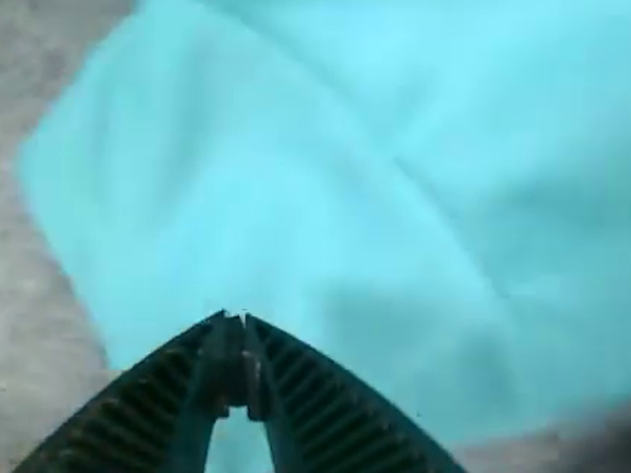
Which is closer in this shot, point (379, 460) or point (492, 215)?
point (379, 460)

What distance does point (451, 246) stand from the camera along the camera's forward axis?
158 millimetres

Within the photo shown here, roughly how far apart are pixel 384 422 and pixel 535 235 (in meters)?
0.075

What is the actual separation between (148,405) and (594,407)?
128 millimetres

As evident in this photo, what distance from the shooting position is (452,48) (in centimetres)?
13.9

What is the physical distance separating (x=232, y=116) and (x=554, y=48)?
0.222 ft

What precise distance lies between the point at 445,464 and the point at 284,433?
0.080 ft

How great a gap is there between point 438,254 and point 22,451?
12.3 centimetres

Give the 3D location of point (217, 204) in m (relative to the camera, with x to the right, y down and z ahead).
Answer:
(-0.022, -0.007, 0.152)

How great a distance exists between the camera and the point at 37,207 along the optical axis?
5.94 inches

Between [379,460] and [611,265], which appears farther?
[611,265]

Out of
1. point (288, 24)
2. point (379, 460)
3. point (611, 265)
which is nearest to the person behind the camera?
point (379, 460)

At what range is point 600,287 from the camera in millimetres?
165

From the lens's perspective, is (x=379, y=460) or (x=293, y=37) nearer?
(x=379, y=460)

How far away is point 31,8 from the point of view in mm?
133

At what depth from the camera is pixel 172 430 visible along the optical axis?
3.88 inches

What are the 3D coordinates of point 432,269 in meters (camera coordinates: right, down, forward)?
(0.028, 0.008, 0.161)

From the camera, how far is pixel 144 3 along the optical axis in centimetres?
13.3

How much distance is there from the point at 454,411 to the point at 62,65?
0.128m

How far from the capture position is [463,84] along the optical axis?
142mm

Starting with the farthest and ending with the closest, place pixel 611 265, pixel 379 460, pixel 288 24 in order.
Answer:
pixel 611 265 > pixel 288 24 > pixel 379 460

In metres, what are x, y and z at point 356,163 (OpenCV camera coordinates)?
(0.009, -0.016, 0.149)

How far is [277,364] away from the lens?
0.117 metres
